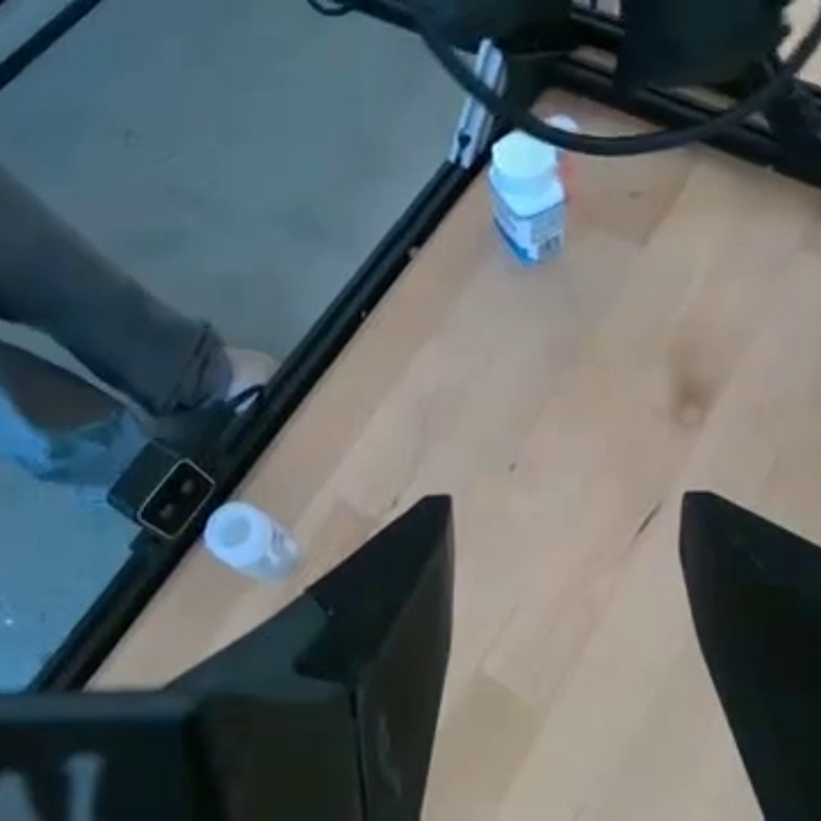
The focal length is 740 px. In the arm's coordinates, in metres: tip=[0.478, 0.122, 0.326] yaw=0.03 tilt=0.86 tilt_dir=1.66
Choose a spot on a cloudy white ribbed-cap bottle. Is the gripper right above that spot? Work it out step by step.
Cloudy white ribbed-cap bottle: at (247, 539)
Where the gripper would land: (568, 727)
Gap right in the image ≈ -0.170 m
Gap up in the image ≈ 0.089 m
Image right, in the arm's axes = (cos(yaw), sin(yaw)) = (cos(0.03), sin(0.03)) = (1.000, 0.030)
Image up, in the arm's axes = (-sin(yaw), cos(yaw)) = (-0.030, 1.000)
Move = gap right × image right + gap up × image up = -0.170 × (1.000, 0.030) + 0.089 × (-0.030, 1.000) = (-0.173, 0.084) m
Target = tip + move = (0.478, 0.122) + (-0.173, 0.084) = (0.305, 0.206) m
Length of the move = √((-0.173)² + 0.084²) = 0.192 m
Lined up (within 0.02 m)? 0.192 ≥ 0.02, so no
